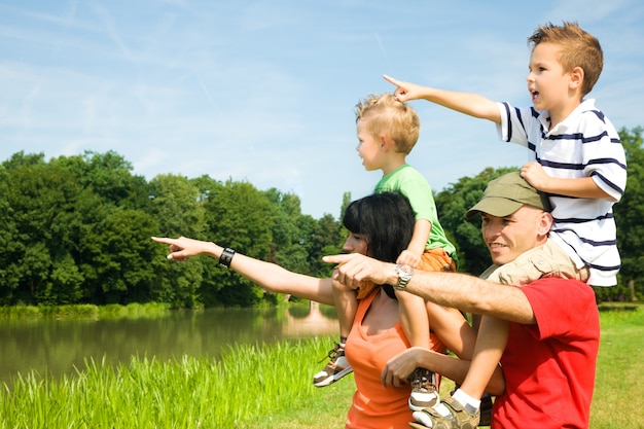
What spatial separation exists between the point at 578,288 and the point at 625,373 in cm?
789

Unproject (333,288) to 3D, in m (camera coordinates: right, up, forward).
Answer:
(0.05, -0.29, 2.62)

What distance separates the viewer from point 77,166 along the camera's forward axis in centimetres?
4538

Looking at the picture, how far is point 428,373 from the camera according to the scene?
2.19 m

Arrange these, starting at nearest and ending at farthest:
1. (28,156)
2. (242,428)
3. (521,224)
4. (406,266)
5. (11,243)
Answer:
1. (406,266)
2. (521,224)
3. (242,428)
4. (11,243)
5. (28,156)

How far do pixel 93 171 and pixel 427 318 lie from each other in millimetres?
46139

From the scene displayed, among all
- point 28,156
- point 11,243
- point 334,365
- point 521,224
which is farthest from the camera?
point 28,156

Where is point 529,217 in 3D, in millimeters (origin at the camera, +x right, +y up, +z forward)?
(704, -10, 2271)

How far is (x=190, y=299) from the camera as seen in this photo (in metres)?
42.8

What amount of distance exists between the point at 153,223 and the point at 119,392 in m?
35.7

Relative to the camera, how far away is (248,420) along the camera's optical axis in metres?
6.79

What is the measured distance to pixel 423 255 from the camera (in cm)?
280

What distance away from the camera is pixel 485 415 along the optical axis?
2.26 m

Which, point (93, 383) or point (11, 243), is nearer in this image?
point (93, 383)

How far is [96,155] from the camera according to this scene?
47281 millimetres

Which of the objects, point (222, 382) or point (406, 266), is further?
point (222, 382)

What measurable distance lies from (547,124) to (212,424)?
191 inches

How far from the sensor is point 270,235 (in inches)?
1989

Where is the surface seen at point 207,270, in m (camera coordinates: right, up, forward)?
(-7.49, -3.63, 43.72)

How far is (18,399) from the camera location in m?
6.66

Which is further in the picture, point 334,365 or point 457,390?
point 334,365

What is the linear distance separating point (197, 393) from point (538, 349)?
16.4 ft

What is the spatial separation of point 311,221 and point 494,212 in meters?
68.5
